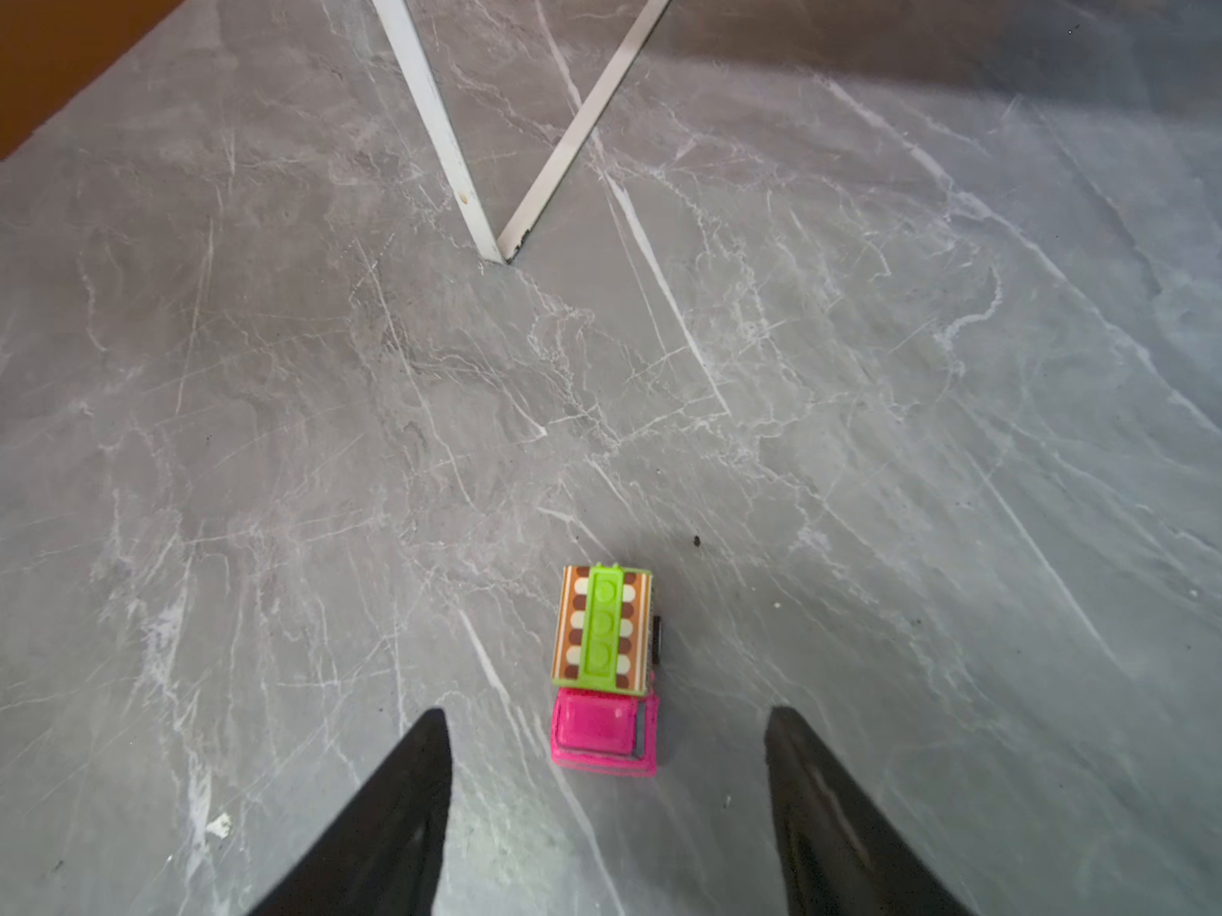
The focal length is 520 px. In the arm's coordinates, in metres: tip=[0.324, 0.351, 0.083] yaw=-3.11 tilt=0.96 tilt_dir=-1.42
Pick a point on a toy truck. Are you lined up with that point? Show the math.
Toy truck: at (602, 736)
Going straight down, the gripper lands at: (629, 730)
Gap right in the image ≈ -0.007 m
Gap up in the image ≈ -0.002 m
Image right, in the arm's axes = (cos(yaw), sin(yaw)) = (cos(-3.11), sin(-3.11)) = (-1.000, -0.032)
Image up, in the arm's axes = (-sin(yaw), cos(yaw)) = (0.032, -1.000)
Move = gap right * image right + gap up * image up = -0.007 * (-1.000, -0.032) + (-0.002) * (0.032, -1.000) = (0.007, 0.002) m
Goal = tip + move = (0.324, 0.351) + (0.007, 0.002) = (0.331, 0.353) m
Distance to move = sqrt(0.007^2 + 0.002^2) = 0.007 m
Lined up (within 0.02 m)? 0.007 < 0.02, so yes
